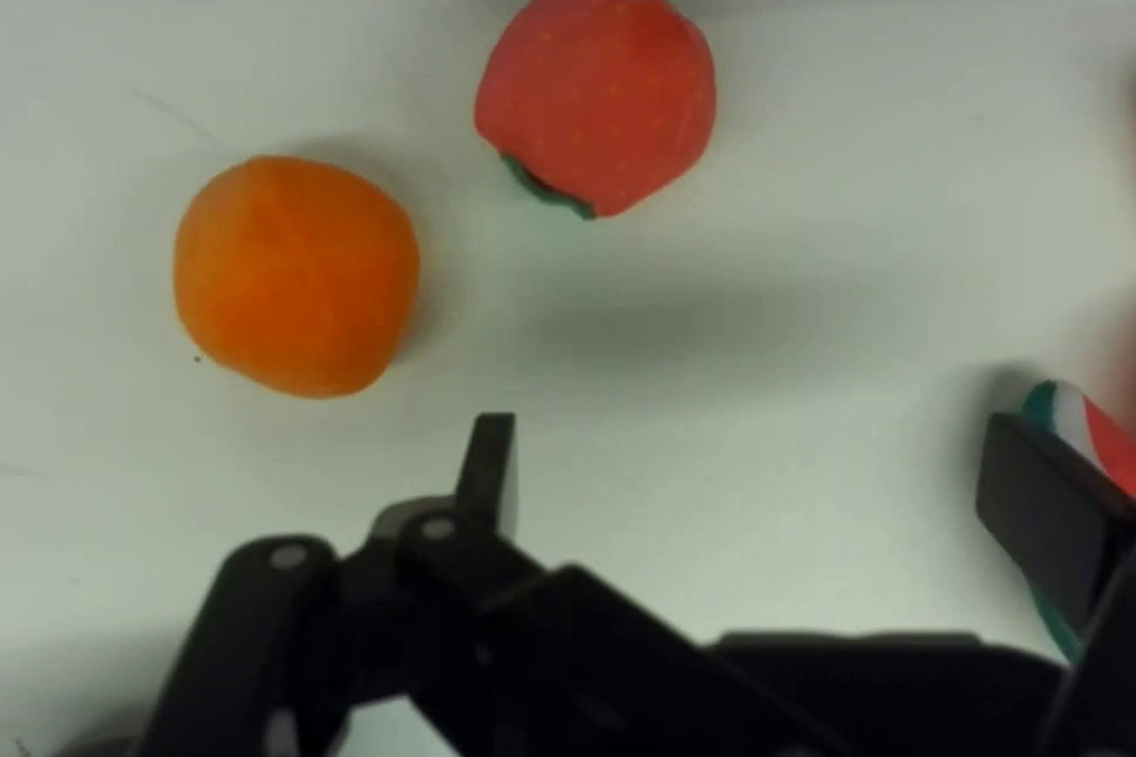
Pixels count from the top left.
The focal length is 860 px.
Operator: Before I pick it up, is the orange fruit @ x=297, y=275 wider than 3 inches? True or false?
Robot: False
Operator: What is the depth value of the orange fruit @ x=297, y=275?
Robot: Close to 0.188 meters.
